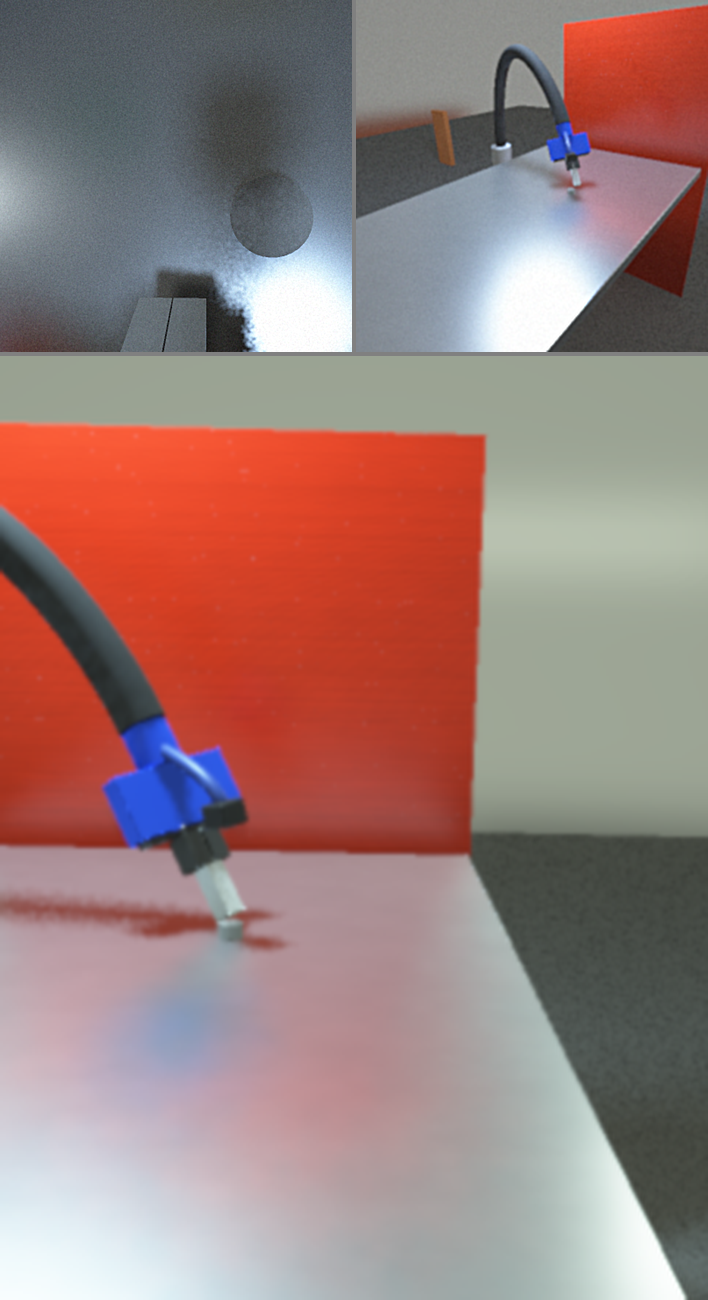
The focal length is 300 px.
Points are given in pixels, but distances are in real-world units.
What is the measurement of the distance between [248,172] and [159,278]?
0.05 metres

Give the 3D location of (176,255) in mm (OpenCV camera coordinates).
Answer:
(0, 27, 99)

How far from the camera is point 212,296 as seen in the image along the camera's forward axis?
3.65 inches

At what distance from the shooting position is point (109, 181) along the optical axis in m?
0.11

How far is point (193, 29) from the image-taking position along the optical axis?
117 millimetres

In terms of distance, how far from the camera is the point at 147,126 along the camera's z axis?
113mm

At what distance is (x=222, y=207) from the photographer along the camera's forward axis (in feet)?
0.32

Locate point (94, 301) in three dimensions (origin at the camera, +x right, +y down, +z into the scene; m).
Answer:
(-0.028, 0.043, 0.103)

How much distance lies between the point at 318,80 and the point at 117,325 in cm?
10.8

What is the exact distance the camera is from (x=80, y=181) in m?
0.12

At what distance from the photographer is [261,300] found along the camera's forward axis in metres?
0.09

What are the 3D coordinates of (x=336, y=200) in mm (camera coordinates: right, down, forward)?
(51, 8, 88)

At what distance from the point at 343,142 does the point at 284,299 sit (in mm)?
54

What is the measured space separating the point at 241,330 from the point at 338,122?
7.4 centimetres

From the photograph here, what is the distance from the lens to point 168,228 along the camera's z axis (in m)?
0.10

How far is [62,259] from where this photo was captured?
11.0 cm
